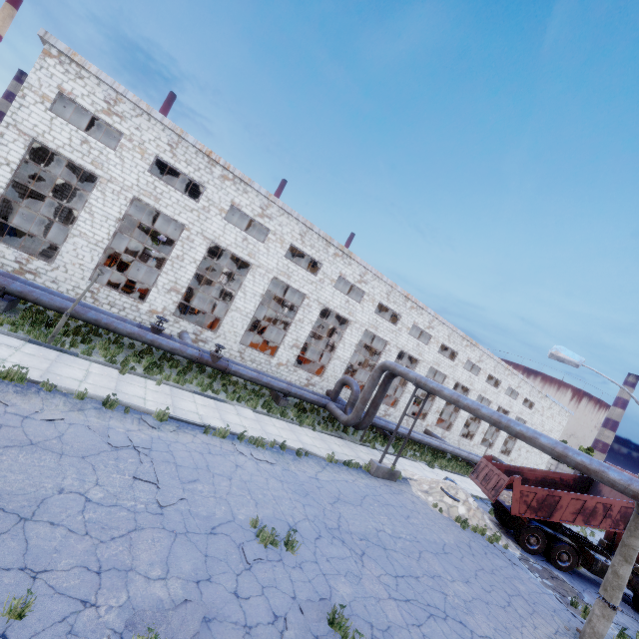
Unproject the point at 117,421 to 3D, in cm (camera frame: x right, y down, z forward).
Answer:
(-585, 296, 924)

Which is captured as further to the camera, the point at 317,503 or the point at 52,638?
the point at 317,503

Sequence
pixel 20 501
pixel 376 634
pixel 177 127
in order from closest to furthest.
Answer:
pixel 20 501
pixel 376 634
pixel 177 127

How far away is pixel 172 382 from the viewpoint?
13.7 m

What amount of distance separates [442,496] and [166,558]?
46.9 feet

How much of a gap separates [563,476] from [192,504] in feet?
67.6

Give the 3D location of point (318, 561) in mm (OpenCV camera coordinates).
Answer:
(-36, 5894, 7777)

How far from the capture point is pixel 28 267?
1580cm

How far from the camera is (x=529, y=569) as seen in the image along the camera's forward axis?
13711 millimetres

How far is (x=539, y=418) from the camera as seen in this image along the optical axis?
42.4 meters

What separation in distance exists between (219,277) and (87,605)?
59.1m

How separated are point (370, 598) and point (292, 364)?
16.8m

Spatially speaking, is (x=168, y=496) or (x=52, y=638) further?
(x=168, y=496)

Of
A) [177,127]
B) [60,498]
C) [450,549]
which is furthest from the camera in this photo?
[177,127]

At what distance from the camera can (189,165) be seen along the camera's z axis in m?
18.1

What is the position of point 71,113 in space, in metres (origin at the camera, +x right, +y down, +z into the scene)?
(-15.35, -12.76, 19.77)

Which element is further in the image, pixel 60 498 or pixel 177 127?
pixel 177 127

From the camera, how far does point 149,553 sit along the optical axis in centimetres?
580

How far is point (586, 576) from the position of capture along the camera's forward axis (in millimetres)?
16656

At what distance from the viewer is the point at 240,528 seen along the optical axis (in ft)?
24.8

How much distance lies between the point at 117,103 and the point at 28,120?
3.91m

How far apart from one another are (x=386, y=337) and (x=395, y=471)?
13.1m

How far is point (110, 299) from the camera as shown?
17.6 m
